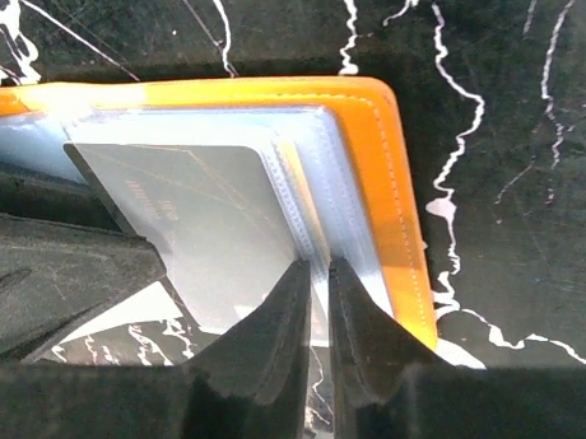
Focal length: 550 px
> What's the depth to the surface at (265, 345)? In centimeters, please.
8.8
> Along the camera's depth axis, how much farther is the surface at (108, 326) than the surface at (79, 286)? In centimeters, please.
11.2
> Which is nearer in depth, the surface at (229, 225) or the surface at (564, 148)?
surface at (564, 148)
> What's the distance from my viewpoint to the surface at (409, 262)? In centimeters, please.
13.8
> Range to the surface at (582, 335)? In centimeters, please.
15.1
